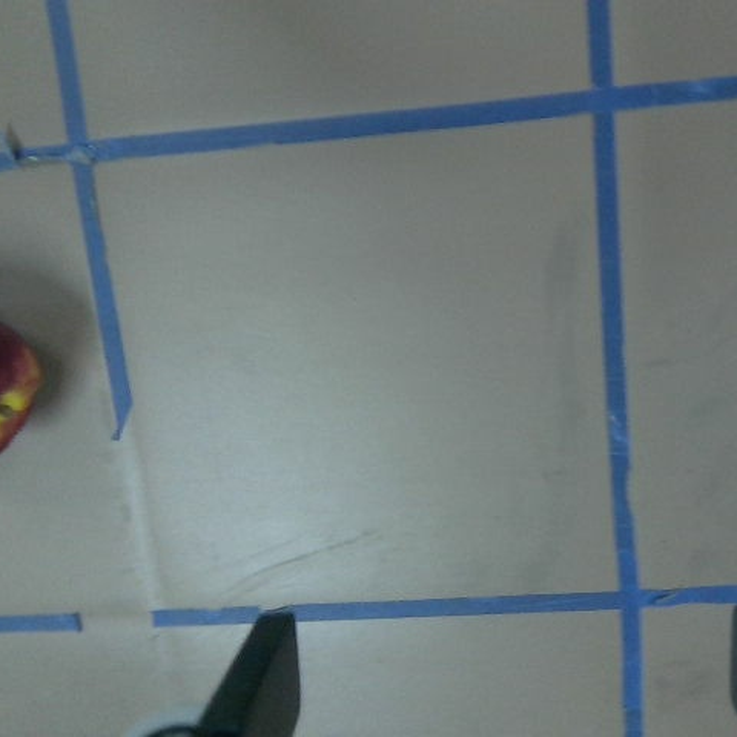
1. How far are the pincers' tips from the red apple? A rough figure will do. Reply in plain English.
Estimated at 27 centimeters.
